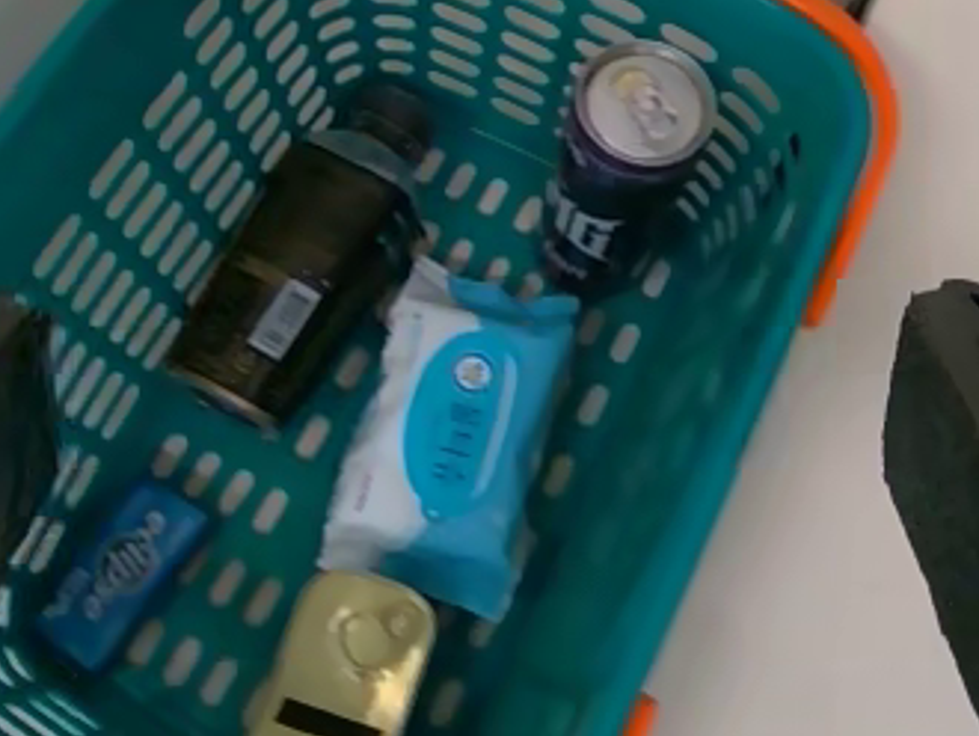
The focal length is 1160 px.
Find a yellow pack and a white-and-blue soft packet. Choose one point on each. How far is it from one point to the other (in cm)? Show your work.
Yellow pack: pixel (336, 713), depth: about 45.1 cm
White-and-blue soft packet: pixel (449, 437), depth: about 48.9 cm
Difference across the image: about 10.9 cm
Depth difference = 48.9 - 45.1 = 3.8 cm
Total distance = sqrt(difference across the image^2 + depth difference^2) = sqrt(10.9^2 + 3.8^2) = 11.5 cm
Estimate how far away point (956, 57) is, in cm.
48.0
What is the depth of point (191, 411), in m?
0.534
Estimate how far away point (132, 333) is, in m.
0.487
